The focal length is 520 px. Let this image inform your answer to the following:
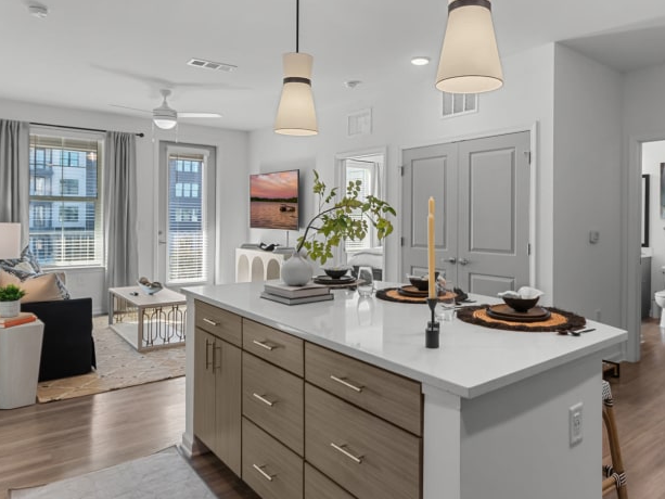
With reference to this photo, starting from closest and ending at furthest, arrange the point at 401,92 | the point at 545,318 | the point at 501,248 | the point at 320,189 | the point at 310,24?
the point at 545,318, the point at 320,189, the point at 310,24, the point at 501,248, the point at 401,92

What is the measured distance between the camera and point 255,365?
222cm

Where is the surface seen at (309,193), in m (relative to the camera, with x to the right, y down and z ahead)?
(-0.27, -0.72, 6.64)

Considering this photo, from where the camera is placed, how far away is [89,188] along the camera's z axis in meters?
6.95

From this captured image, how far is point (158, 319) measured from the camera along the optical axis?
5.55 metres

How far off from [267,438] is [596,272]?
314cm

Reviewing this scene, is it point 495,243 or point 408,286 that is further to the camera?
point 495,243

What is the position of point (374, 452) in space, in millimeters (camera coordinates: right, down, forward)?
(129, 590, 1561)

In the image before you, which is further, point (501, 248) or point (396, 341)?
point (501, 248)

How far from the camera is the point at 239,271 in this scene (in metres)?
7.65

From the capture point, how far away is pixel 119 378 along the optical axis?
13.8 feet

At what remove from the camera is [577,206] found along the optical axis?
153 inches

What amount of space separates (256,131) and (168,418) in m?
5.21

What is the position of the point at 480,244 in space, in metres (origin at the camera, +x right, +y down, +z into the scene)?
(1.24, -0.04, 4.27)

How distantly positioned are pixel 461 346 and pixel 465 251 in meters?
2.92

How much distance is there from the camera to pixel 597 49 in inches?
147

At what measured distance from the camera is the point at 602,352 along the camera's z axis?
1.65 metres

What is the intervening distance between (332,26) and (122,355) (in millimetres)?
3330

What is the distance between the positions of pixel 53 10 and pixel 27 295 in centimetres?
203

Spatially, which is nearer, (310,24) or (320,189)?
(320,189)

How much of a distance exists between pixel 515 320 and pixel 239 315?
1174 millimetres

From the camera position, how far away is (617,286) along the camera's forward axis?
14.2 feet

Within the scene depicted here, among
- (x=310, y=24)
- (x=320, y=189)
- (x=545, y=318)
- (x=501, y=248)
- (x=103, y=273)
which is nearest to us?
(x=545, y=318)
